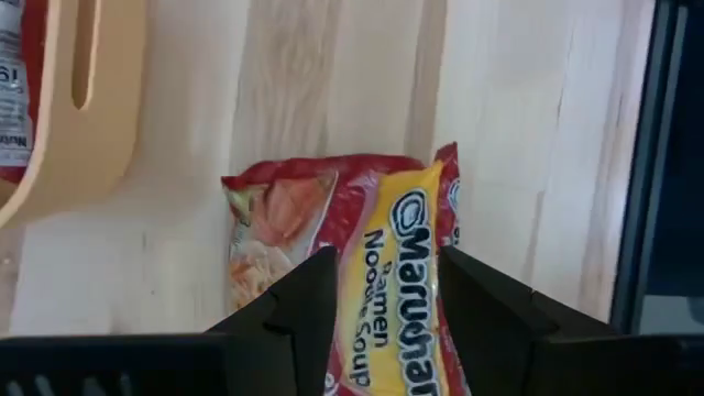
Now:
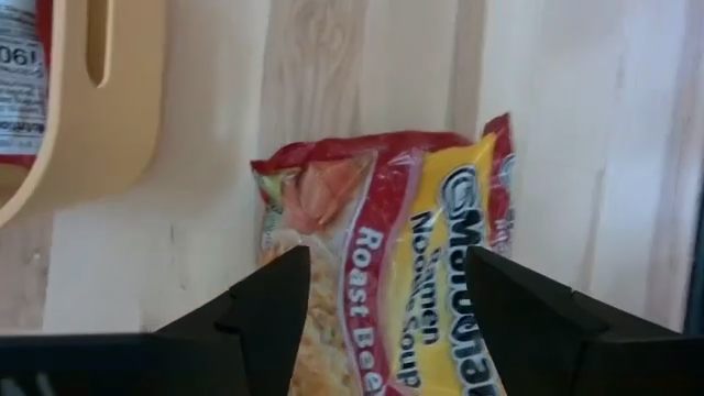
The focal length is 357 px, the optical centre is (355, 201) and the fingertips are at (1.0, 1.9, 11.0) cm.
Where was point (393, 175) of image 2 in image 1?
[351, 195]
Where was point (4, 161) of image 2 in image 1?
out of view
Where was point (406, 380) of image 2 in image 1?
[357, 379]
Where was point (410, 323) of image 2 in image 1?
[363, 329]
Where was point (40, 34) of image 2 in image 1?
[23, 54]
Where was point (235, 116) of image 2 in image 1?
[209, 132]
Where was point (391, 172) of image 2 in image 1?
[349, 191]
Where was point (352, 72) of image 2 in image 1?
[321, 96]
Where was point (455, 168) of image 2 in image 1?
[407, 191]
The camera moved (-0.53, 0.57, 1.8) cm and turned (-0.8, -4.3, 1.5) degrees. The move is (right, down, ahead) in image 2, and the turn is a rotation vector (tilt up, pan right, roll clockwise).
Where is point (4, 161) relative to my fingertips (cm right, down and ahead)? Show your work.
Match in image 1: out of view, so can't triangulate
Estimated depth ≈ 13.0 cm
Right of the camera = (x − centre x) × depth / focal length = (4 − 355) × 13.0 / 357 = -12.8 cm
Down from the camera = (y − centre y) × depth / focal length = (161 − 201) × 13.0 / 357 = -1.5 cm
From the fingertips = (right, down, depth) − fingertips = (-12.8, -1.5, 13.0) − (1.0, 1.9, 11.0) = (-13.8, -3.4, 2.0) cm
If I closed now, would that point be between the fingertips? no
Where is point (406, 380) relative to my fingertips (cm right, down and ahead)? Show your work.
Match in image 1: (357, 379)
Lens distortion: small
Without the rotation = (357, 379) rotated by (0.8, 4.3, -1.5) degrees = (388, 373)
Parallax in x = 388 − 406 = -18 px
Pixels from centre = 388 − 355 = 33 px
Depth = (focal length × move right − pixels from centre × move ahead) / parallax = (357 × (-0.53) − 33 × 1.8) / (-18) = (-189.21 − 59.4) / (-18) = -248.61 / (-18) = 13.8 cm
Right of the camera = (x − centre x) × depth / focal length = (406 − 355) × 13.8 / 357 = 2.0 cm
Down from the camera = (y − centre y) × depth / focal length = (380 − 201) × 13.8 / 357 = 6.9 cm
From the fingertips = (right, down, depth) − fingertips = (2.0, 6.9, 13.8) − (1.0, 1.9, 11.0) = (1.0, 5.0, 2.8) cm
If I closed now, would that point be between the fingertips? no
